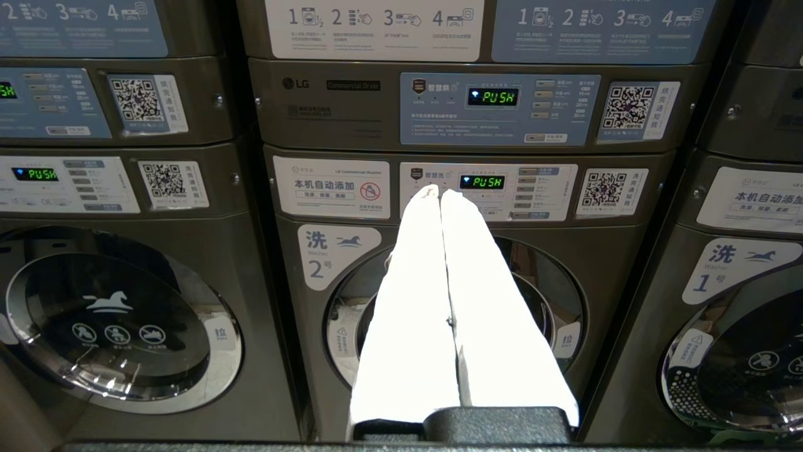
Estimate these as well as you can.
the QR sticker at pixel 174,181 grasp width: 9 cm
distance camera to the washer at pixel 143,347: 92 cm
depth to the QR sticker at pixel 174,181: 68 cm
